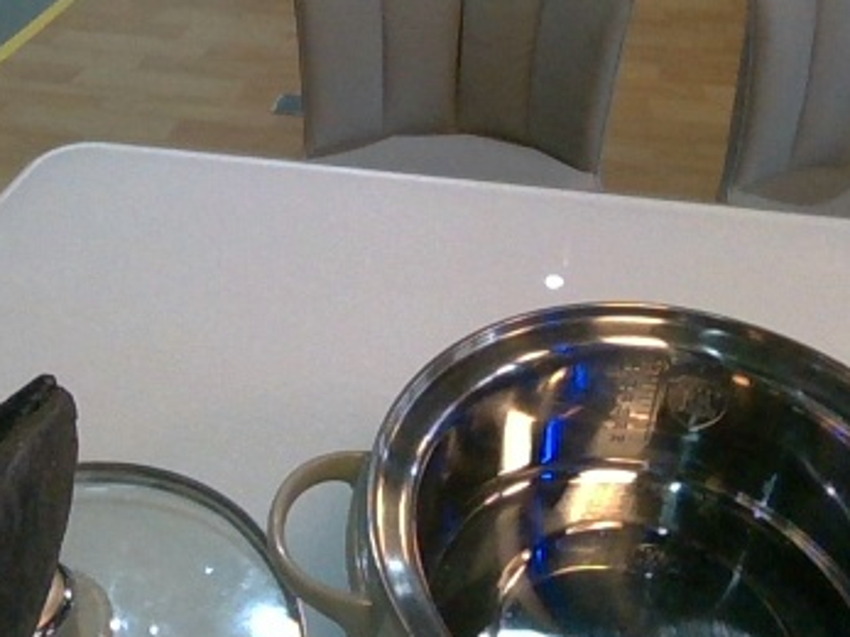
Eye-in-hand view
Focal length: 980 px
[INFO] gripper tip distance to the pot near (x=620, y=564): 38 cm
